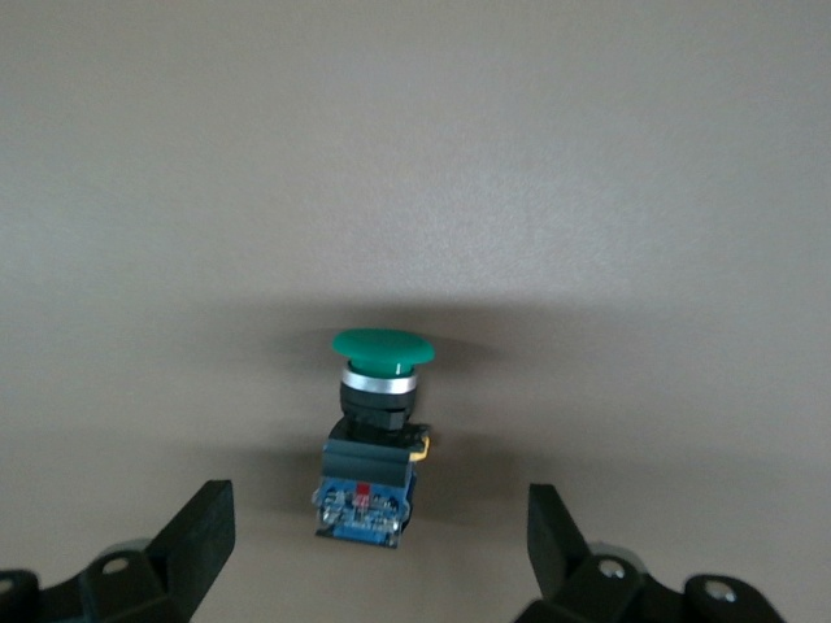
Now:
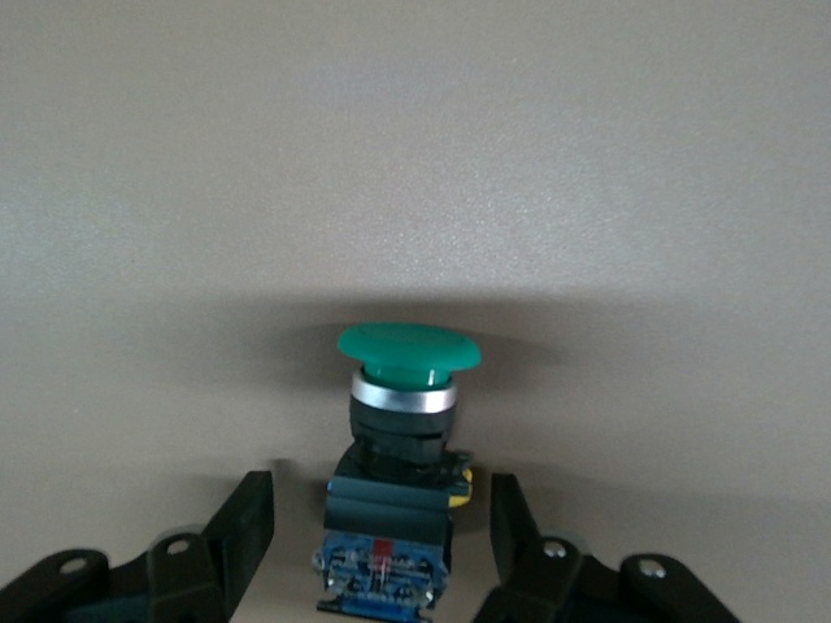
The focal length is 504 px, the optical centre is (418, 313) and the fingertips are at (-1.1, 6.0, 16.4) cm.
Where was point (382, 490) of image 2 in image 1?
[363, 448]
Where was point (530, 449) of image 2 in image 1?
[475, 422]
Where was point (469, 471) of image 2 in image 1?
[427, 437]
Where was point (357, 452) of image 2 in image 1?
[345, 422]
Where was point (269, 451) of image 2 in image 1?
[278, 424]
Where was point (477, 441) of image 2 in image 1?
[435, 416]
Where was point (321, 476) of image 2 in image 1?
[318, 440]
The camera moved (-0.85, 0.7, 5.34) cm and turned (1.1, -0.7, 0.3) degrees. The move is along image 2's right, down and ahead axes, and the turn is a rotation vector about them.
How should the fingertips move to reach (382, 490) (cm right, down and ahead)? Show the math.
Same point in image 1: (363, 448)
Lens distortion: small
With the camera's turn undone = (363, 448) rotated by (-1.1, 0.7, -0.3) degrees = (370, 459)
Parallax in y = 459 - 490 = -31 px
Pixels from centre = 459 - 313 = 146 px
Depth = (focal length * move down - pixels from centre * move ahead) / parallax = (504 * 0.7 - 146 * 5.34) / (-31) = (352.8 - 779.64) / (-31) = -426.84 / (-31) = 13.8 cm
Right of the camera = (x - centre x) * depth / focal length = (382 - 418) * 13.8 / 504 = -1.0 cm
Down from the camera = (y - centre y) * depth / focal length = (490 - 313) * 13.8 / 504 = 4.8 cm
From the fingertips = (right, down, depth) - fingertips = (-1.0, 4.8, 13.8) - (-1.1, 6.0, 16.4) = (0.1, -1.2, -2.6) cm
Is that point where the fingertips would close? maybe
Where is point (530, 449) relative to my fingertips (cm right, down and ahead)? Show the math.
Same point in image 1: (475, 422)
Lens distortion: small
With the camera's turn undone = (475, 422) rotated by (-1.1, 0.7, -0.3) degrees = (482, 432)
Parallax in x = 482 - 530 = -48 px
Pixels from centre = 482 - 418 = 64 px
Depth = (focal length * move right - pixels from centre * move ahead) / parallax = (504 * (-0.85) - 64 * 5.34) / (-48) = (-428.4 - 341.76) / (-48) = -770.16 / (-48) = 16.0 cm
Right of the camera = (x - centre x) * depth / focal length = (530 - 418) * 16.0 / 504 = 3.6 cm
Down from the camera = (y - centre y) * depth / focal length = (449 - 313) * 16.0 / 504 = 4.3 cm
From the fingertips = (right, down, depth) - fingertips = (3.6, 4.3, 16.0) - (-1.1, 6.0, 16.4) = (4.7, -1.7, -0.4) cm
Is that point where the fingertips would close? maybe
